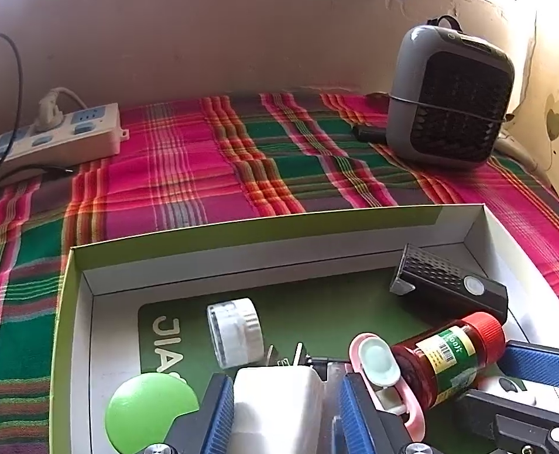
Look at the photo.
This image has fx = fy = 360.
I want to know how far the point at <493, 68> is from the camera. Use cm. A rough figure will do.
26 cm.
So how far is the point at <28, 367> from the point at <507, 145>, in cm? A rough figure will do.
53 cm.
How far into the scene is the point at <62, 392>, counting from the camera, in cm? A rough figure will do.
10 cm.
Distance between the point at <345, 292> and the point at <393, 13> please
Use cm. A rough figure will do.
40 cm.
What distance separates the point at <28, 367> from the camera, in cm? A rough figure will do.
13 cm.
Is the point at <393, 13> farther from the camera than the point at <119, 327>, or is it the other way around?
The point at <393, 13>.
